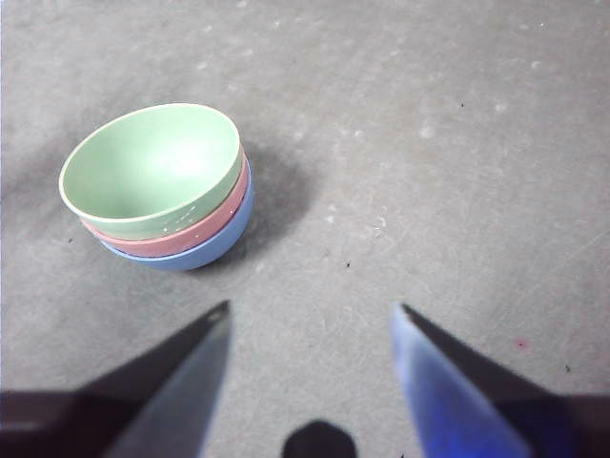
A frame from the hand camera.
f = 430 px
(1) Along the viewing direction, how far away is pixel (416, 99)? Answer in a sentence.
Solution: The depth at pixel (416, 99) is 19.7 inches.
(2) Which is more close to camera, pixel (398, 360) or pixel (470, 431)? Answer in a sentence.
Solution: Looking at pixel (398, 360) and pixel (470, 431), the camera sits closer to pixel (470, 431).
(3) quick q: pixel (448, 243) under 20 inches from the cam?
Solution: yes
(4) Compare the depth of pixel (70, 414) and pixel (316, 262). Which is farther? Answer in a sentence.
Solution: Depth comparison of pixel (70, 414) and pixel (316, 262): the farther is pixel (316, 262).
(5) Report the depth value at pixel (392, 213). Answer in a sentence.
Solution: The z-distance from the camera to pixel (392, 213) is 16.9 inches.
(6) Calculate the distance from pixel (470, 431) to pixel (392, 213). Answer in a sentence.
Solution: The vector from pixel (470, 431) to pixel (392, 213) has a length of 13.9 inches.
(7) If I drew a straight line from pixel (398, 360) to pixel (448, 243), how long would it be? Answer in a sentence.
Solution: The distance separating pixel (398, 360) and pixel (448, 243) is roughly 11.8 inches.
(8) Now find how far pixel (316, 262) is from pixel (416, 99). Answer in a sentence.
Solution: Pixel (416, 99) and pixel (316, 262) are 9.3 inches apart.
